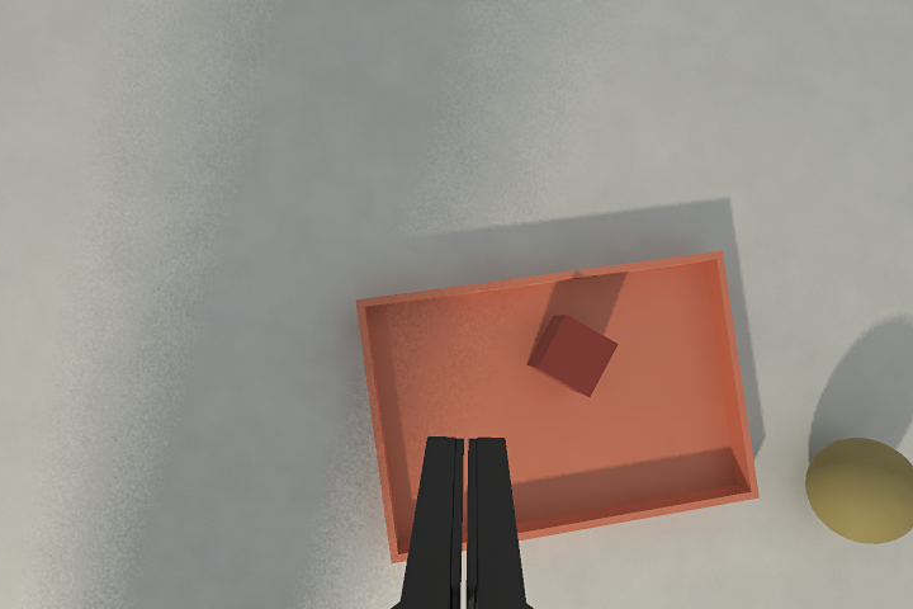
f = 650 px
> how far to the ball at pixel 865,490 from gripper tips in each direction
In mm, please. Leave out the unit. Use signs: + is right and down and forward.
157, 90, 74
> Give the horizontal offset in the image from the fingertips to the block at pixel 572,354. In mm, please. Leave out the unit. Positive means right.
41
> Quick one: gripper-relative move to pixel 814,26, all three components, in mm? Leave out the unit. Count right and down and forward as positive.
162, -63, 220
> Measure the sideways offset of the tray at pixel 557,435 from the jaws. In mm, please. Leave out the unit. Use signs: + is right.
38
> Need to know: does aligning with pixel 340,445 require a leftward move of the jaws? Reply YES or NO.
YES
